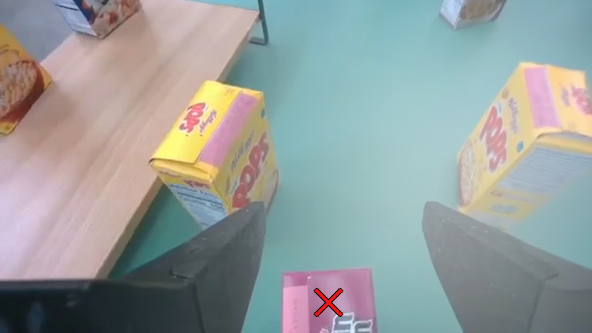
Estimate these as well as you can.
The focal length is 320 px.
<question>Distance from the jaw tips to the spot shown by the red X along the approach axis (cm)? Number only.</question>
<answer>1.1</answer>
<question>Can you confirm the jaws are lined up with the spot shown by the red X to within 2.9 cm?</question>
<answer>no</answer>
